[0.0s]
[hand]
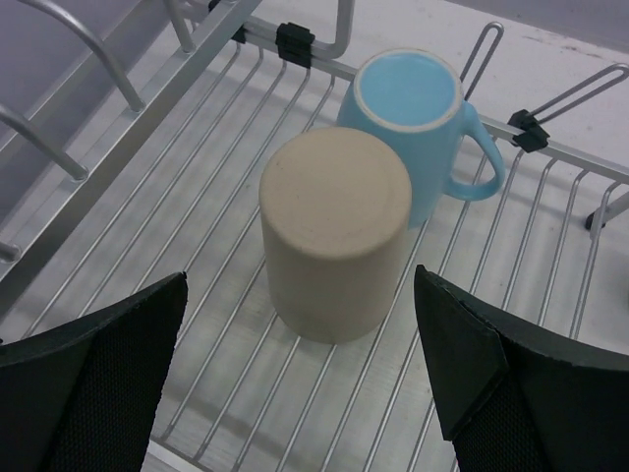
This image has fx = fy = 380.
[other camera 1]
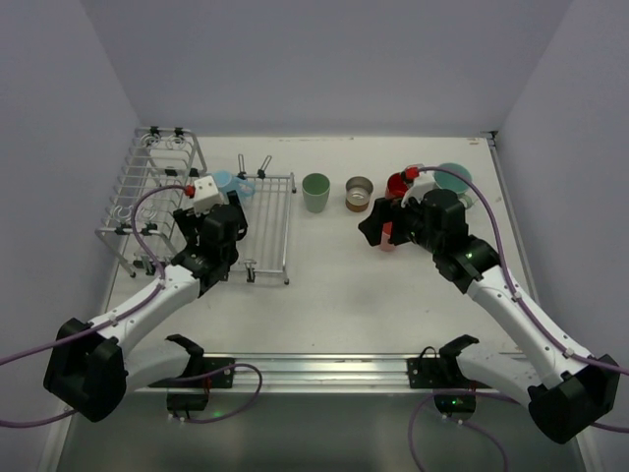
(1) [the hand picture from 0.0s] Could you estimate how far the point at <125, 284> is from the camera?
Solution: About 31.2cm
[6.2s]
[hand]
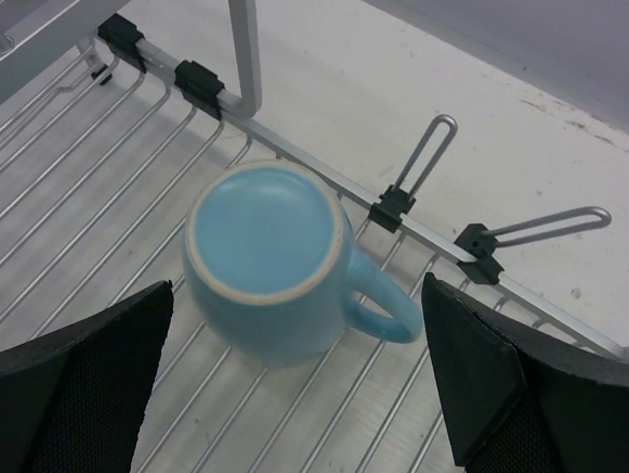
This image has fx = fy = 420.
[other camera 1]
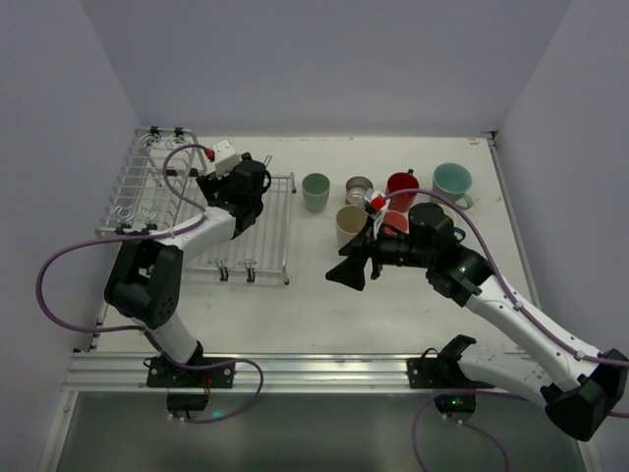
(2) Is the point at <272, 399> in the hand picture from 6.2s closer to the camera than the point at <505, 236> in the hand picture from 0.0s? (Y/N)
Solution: Y
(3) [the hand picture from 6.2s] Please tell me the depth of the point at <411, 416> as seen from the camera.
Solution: About 26.7cm
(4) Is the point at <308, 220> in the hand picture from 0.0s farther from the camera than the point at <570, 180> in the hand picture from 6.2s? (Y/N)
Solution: N
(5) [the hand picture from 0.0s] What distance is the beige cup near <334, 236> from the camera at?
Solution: About 14.4cm
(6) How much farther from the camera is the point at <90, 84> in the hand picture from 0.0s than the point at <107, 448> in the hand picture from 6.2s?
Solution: 27.7cm
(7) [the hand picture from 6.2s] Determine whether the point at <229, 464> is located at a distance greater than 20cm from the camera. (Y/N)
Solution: Y
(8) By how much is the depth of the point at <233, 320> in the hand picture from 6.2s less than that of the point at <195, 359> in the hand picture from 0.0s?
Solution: 13.8cm
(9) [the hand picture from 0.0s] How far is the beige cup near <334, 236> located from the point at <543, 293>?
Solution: About 24.6cm
